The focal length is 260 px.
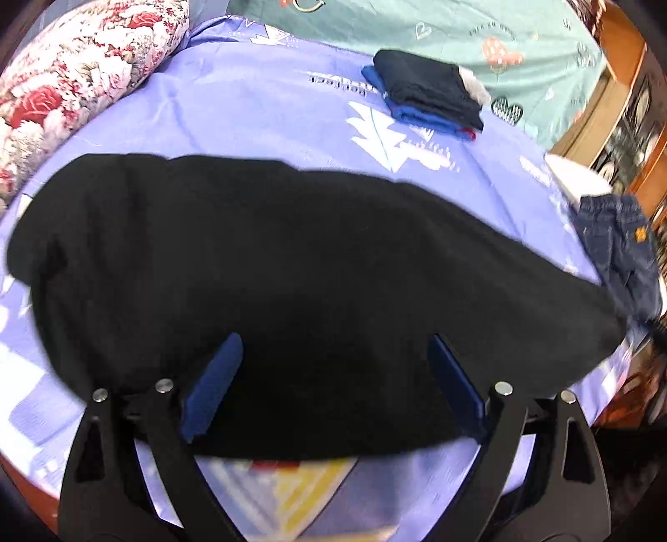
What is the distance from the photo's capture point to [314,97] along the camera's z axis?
321 millimetres

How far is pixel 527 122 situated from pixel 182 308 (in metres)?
1.080

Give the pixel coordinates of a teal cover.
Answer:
(417, 29)

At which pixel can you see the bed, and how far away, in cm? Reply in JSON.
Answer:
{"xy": [259, 116], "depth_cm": 26.6}

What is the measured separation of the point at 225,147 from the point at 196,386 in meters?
0.229

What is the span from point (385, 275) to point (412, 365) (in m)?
0.054

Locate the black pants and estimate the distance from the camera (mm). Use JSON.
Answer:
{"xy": [300, 292], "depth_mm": 127}

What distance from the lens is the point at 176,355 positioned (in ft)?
0.306

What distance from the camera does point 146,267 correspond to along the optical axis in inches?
4.19

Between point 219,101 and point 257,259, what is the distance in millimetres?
278

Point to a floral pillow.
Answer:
(70, 87)

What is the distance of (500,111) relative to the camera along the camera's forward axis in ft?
2.012

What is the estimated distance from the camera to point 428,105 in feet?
1.148

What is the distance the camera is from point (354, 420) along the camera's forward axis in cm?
10.0

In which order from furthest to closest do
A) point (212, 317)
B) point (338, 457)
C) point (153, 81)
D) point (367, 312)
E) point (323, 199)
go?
point (153, 81) > point (323, 199) > point (367, 312) > point (212, 317) > point (338, 457)

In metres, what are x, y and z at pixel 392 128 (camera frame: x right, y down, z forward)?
(0.092, -0.212, 0.349)

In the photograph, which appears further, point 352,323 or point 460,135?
point 460,135

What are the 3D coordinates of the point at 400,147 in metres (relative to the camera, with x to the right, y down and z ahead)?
(0.094, -0.164, 0.322)

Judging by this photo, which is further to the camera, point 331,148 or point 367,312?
point 331,148

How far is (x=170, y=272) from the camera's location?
0.110 meters

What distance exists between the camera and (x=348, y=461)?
8.7cm
